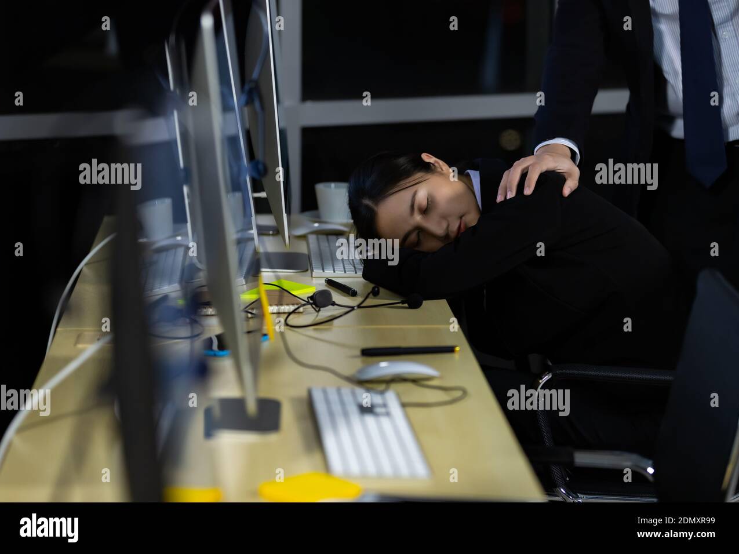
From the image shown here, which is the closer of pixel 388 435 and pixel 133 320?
pixel 133 320

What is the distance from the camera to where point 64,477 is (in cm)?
91

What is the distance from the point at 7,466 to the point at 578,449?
32.3 inches

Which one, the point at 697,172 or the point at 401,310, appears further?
the point at 697,172

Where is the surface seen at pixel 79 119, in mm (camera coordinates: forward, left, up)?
(2259, 857, 466)

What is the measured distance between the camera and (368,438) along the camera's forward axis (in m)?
1.00

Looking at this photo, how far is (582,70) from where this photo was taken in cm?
204

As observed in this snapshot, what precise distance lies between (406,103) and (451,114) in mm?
188

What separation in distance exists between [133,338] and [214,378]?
59 cm

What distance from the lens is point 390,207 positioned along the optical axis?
1.76 m

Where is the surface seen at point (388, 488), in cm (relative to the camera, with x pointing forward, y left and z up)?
(90, -2, -25)

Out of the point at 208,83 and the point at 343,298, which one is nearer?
the point at 208,83

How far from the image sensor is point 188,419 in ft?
3.52

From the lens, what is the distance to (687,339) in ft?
3.68

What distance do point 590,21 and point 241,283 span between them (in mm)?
1207

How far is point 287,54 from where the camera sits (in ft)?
9.29

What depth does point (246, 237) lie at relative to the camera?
3.95 feet

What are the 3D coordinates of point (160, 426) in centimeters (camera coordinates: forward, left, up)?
(93, 26, -18)

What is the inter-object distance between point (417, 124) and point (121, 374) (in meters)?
2.48

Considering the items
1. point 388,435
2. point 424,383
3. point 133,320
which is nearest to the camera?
point 133,320

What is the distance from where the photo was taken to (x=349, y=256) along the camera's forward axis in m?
2.05

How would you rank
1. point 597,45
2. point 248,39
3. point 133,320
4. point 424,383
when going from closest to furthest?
point 133,320, point 424,383, point 248,39, point 597,45

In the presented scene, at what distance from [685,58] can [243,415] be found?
1501 millimetres
